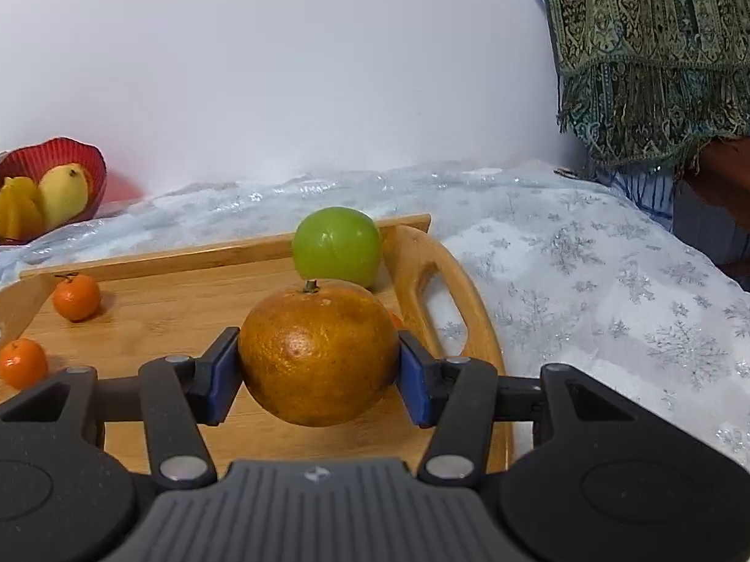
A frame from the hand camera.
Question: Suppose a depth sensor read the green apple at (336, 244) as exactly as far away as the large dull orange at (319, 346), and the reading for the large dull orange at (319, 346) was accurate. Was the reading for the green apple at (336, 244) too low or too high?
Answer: too low

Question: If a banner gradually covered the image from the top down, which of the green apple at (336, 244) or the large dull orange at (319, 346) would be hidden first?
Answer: the green apple

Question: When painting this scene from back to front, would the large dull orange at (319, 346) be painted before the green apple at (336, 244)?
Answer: no

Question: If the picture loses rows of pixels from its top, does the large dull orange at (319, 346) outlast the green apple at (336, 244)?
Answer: yes

